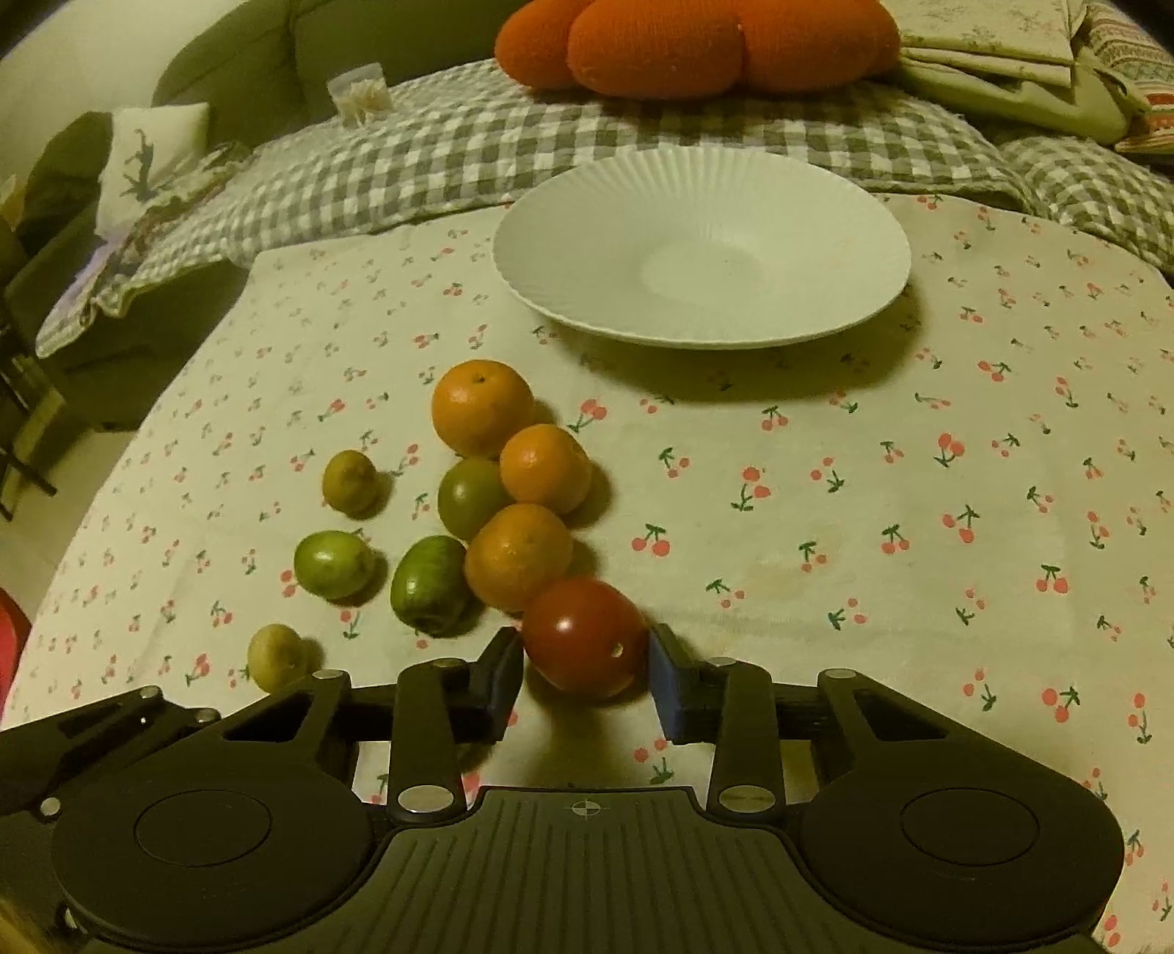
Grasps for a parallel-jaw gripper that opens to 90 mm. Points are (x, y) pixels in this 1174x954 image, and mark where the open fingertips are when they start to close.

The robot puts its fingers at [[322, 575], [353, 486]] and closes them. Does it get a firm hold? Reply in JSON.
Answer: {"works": false, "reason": "finger_hits_object"}

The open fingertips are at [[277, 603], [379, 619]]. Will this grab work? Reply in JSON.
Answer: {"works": false, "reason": "slips"}

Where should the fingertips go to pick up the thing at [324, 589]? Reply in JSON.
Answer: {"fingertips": [[327, 622], [354, 524]]}

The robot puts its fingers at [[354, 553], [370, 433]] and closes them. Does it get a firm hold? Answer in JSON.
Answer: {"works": false, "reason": "blocked"}

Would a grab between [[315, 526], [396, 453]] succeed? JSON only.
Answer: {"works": true}

